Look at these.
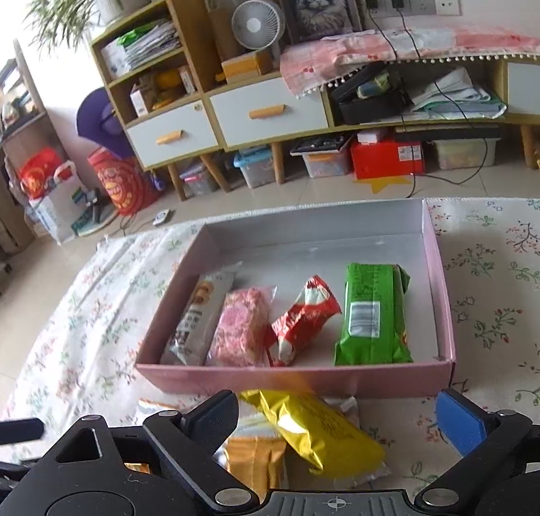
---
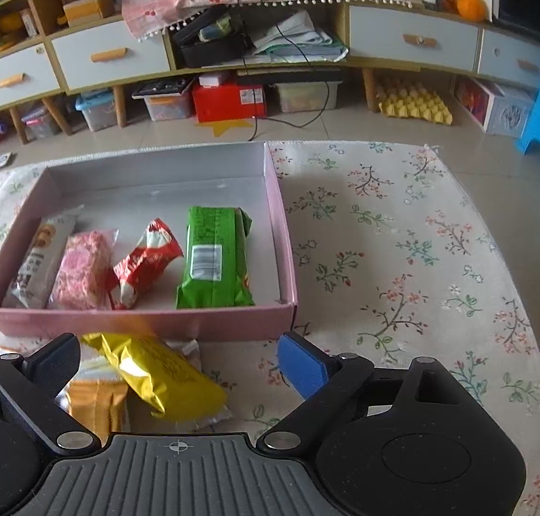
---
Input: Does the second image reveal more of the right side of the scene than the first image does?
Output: yes
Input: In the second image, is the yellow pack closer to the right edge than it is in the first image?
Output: no
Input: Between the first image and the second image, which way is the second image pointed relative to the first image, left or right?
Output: right
